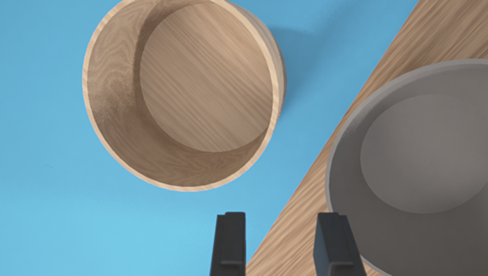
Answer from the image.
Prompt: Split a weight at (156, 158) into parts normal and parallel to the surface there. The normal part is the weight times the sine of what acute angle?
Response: approximately 0°

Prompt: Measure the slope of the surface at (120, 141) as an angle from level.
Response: approximately 90°

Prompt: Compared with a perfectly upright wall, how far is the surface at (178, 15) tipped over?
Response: approximately 90°

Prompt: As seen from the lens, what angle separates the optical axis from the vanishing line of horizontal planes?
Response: approximately 70°

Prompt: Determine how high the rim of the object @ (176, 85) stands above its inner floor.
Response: approximately 5.8 centimeters

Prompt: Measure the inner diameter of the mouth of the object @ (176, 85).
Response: approximately 9.8 centimeters

